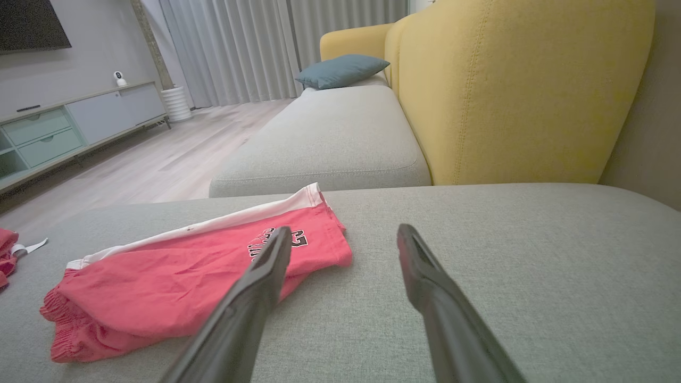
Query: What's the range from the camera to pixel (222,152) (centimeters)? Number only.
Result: 191.8
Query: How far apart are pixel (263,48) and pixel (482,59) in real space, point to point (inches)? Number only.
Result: 144.8
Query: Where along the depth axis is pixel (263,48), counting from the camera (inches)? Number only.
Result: 131.3
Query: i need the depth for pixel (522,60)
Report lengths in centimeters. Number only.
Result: 39.9
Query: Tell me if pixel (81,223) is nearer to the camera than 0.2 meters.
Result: no
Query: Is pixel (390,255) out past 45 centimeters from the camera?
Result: no
